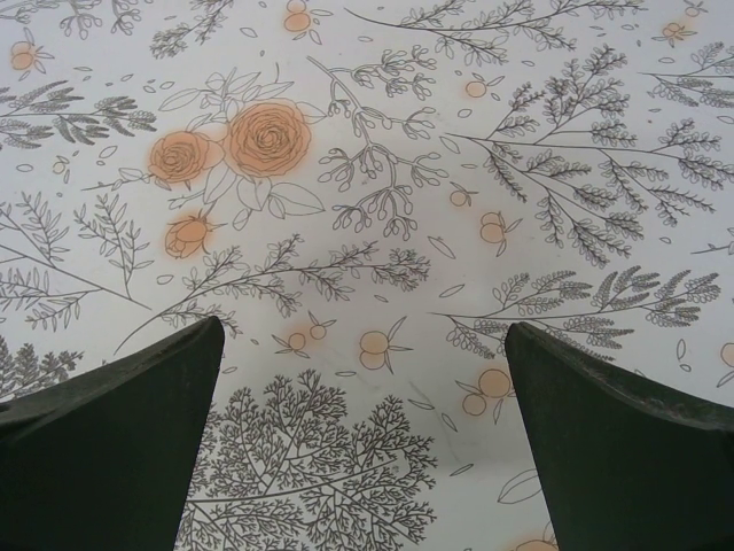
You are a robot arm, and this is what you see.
Input: distance from camera to the point at (532, 179)? Spell it out.
Output: nineteen centimetres
Input: Give me the depth of the point at (251, 137). Spell it out.
Output: twenty centimetres
Input: Looking at this photo, would you say the point at (218, 362) is nearer to the camera than the point at (649, 517)?
Output: no
